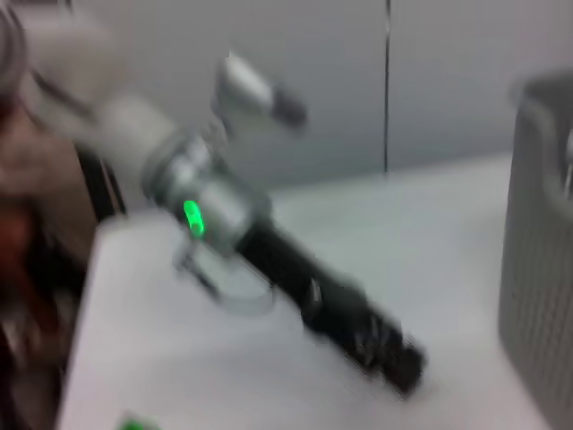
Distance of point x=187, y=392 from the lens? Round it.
0.42 metres.
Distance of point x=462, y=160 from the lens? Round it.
0.81 metres.
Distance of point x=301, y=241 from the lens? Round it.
0.58 metres.
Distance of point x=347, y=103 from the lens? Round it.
0.77 metres.
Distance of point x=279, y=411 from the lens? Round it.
0.40 metres.
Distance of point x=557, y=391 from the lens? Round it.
0.35 metres.
